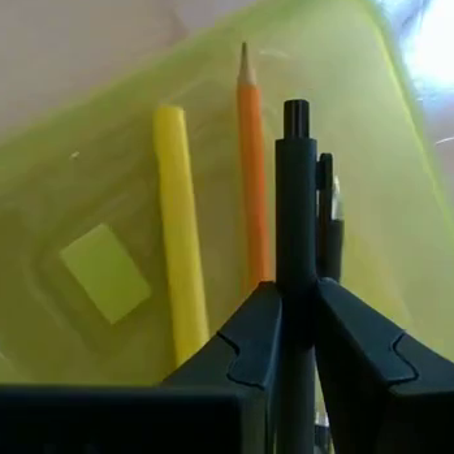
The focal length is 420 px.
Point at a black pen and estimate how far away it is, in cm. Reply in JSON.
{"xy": [294, 181], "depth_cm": 9.5}
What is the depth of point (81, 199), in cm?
11.4
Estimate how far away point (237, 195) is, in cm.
14.5
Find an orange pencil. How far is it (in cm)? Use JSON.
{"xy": [251, 181], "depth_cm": 14.1}
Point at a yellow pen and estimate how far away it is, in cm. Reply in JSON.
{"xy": [177, 233], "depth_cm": 12.5}
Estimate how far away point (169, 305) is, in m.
0.13
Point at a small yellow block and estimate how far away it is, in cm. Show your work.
Position in the image: (107, 275)
Endpoints: (80, 237), (134, 308)
Size in the image = sqrt((134 - 80)^2 + (308 - 237)^2) = 89 px
True size: about 2.6 cm
Depth = focal length * true size / size in the image = 420 * 2.6 / 89 = 12.3 cm
